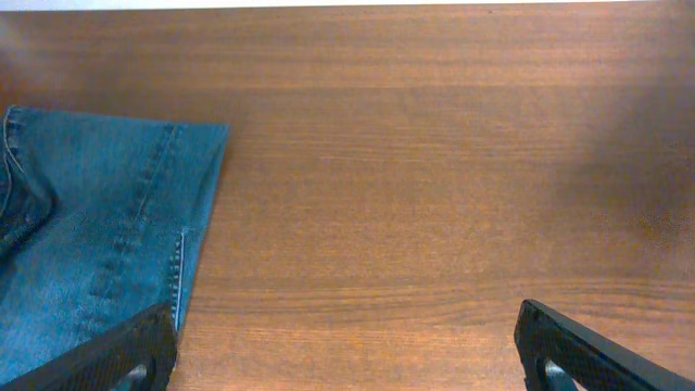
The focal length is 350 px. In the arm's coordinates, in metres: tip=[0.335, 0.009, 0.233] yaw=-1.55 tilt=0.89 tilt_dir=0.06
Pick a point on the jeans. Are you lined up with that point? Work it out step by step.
Jeans: pixel (110, 177)
Going straight down, the gripper lands at: (357, 348)
Gap right in the picture ≈ -0.240 m
Gap up in the picture ≈ 0.147 m
Picture right, in the arm's axes = (cos(yaw), sin(yaw)) = (cos(-1.55), sin(-1.55)) = (0.021, -1.000)
Picture up, in the arm's axes = (-sin(yaw), cos(yaw)) = (1.000, 0.021)
Move = gap right * picture right + gap up * picture up = -0.240 * (0.021, -1.000) + 0.147 * (1.000, 0.021) = (0.142, 0.243) m
Target = tip + move = (0.335, 0.009) + (0.142, 0.243) = (0.477, 0.252) m
Length of the move = sqrt(0.142^2 + 0.243^2) = 0.281 m
Lined up (within 0.02 m)? 0.281 >= 0.02, so no
